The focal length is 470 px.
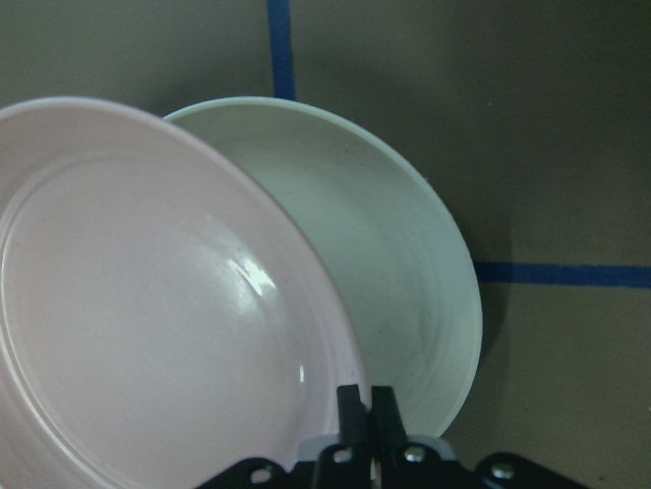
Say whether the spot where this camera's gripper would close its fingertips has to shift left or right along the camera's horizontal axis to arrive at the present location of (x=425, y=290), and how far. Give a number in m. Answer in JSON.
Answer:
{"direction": "right", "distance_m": 0.033}

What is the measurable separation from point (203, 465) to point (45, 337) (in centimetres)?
8.7

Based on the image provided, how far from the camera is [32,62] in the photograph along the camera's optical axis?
24.6cm

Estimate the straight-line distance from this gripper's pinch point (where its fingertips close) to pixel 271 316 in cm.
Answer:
4.6

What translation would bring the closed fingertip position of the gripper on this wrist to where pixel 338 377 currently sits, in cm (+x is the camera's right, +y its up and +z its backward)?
(-0.9, 1.5, 0.8)

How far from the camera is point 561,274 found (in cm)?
21.0

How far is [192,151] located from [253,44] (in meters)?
0.092

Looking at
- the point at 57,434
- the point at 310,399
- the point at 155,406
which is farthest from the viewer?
the point at 57,434

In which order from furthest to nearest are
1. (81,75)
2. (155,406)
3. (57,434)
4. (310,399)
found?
(81,75) > (57,434) > (155,406) > (310,399)

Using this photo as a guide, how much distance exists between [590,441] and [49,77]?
13.07 inches

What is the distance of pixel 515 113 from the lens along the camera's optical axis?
195 millimetres

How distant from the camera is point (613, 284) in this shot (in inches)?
8.10

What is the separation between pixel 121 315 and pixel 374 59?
5.80 inches

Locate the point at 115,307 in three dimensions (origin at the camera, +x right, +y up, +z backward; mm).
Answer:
(-83, -24, -183)

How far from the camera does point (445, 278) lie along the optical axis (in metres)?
0.207

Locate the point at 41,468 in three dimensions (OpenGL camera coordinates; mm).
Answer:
(-127, -98, -207)

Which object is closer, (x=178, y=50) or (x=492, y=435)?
(x=178, y=50)

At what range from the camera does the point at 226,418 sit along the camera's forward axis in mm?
178

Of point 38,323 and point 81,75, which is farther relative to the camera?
point 81,75

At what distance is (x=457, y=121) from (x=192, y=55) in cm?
12.6

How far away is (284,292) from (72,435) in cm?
12.8

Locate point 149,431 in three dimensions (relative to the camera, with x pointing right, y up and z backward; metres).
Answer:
(-0.073, -0.075, -0.192)

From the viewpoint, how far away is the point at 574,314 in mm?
214

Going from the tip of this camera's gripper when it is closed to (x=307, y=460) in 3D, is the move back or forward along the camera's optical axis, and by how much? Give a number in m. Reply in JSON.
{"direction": "back", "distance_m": 0.039}

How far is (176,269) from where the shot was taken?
0.170 metres

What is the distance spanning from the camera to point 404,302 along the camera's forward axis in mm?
227

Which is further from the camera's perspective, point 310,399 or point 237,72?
point 237,72
